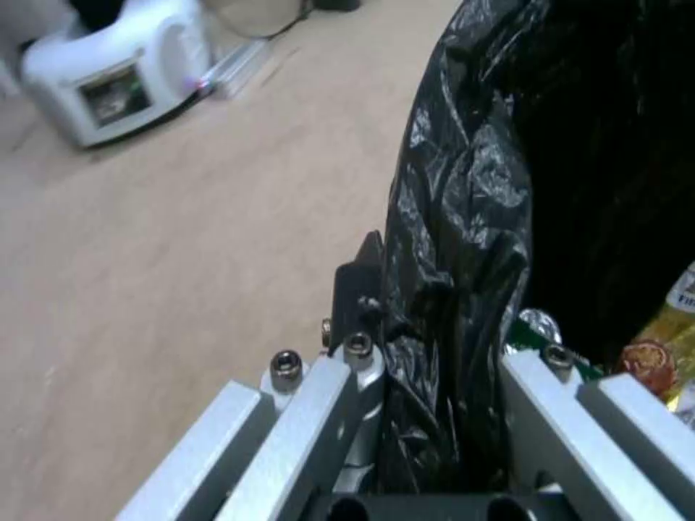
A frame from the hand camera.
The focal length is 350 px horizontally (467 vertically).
real distance the surface at (192, 387) to the surface at (147, 63) ... 76.7 centimeters
depth margin the surface at (213, 270) over the surface at (192, 387) ... 13.5 centimeters
the surface at (79, 252) depth from viewpoint ... 80.5 centimeters
the surface at (147, 63) depth from viewpoint ... 96.8 centimeters
farther from viewpoint the surface at (243, 193) vs the surface at (38, 431) ... The surface at (243, 193)
viewer distance to the surface at (343, 179) ... 75.4 centimeters
point-to-point distance the surface at (343, 179)–the surface at (213, 270) ... 29.9 centimeters
